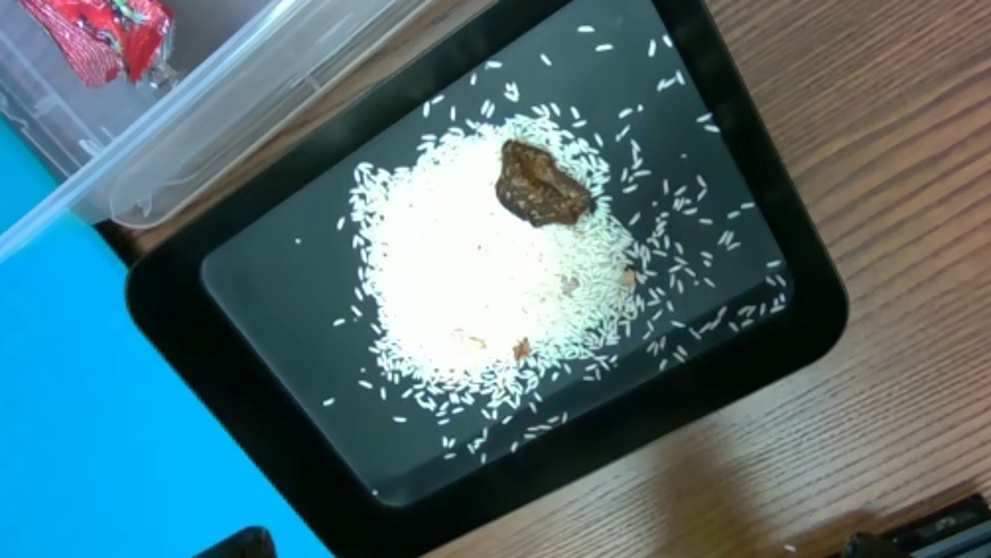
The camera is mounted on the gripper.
What's the physical length of the brown scrap @ x=540, y=192? I need it in cm. Roughly is fine. Answer: 4
Edge to edge, how wide is the brown scrap @ x=540, y=192? I need it in cm. Roughly is fine. Answer: 3
Who's farther from the camera here, the red-and-silver wrapper @ x=111, y=26 or the black tray @ x=237, y=294? Answer: black tray
